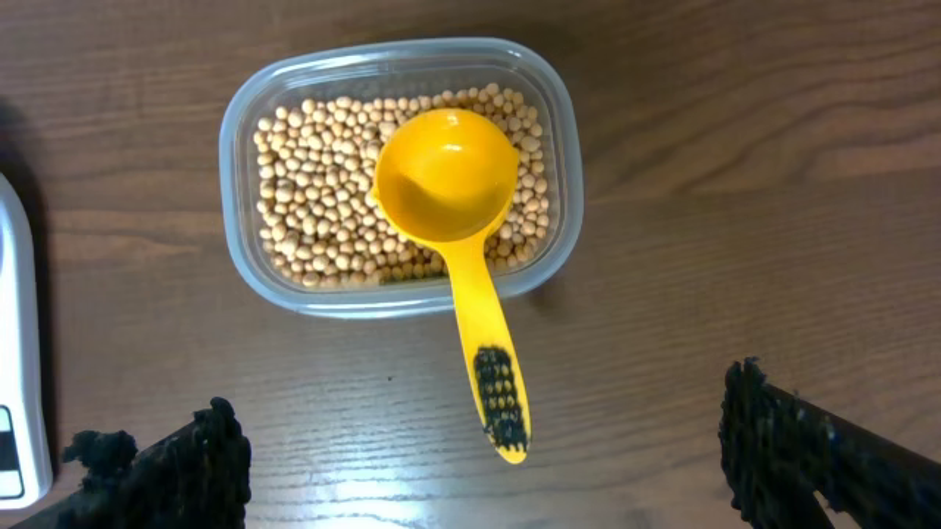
> Robot, how far forward along the gripper's pointing direction is the yellow scoop from your fingertips?
6.0 in
> Which direction, up or down in its own view, must the hand go to point right at the white scale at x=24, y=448?
Down
> Lateral offset direction of the white scale relative to the TCP: left or right?
Left
